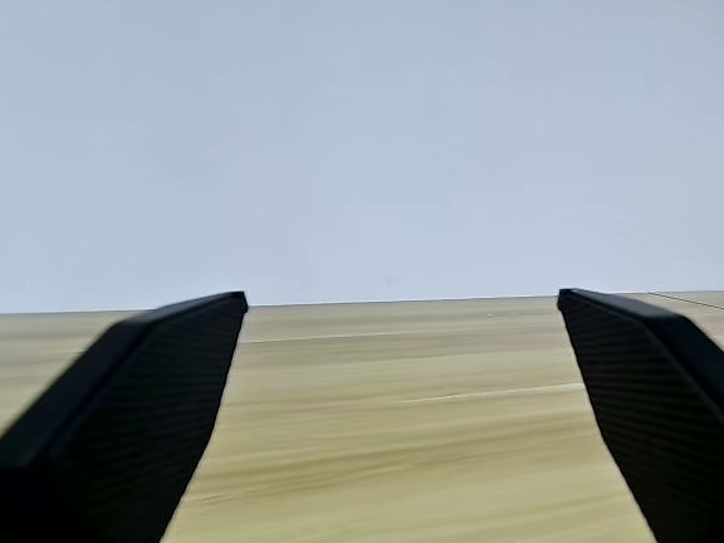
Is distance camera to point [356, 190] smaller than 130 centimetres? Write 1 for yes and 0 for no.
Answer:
1
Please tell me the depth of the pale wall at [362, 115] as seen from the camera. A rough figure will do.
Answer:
63 centimetres
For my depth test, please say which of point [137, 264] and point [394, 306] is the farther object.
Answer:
point [394, 306]
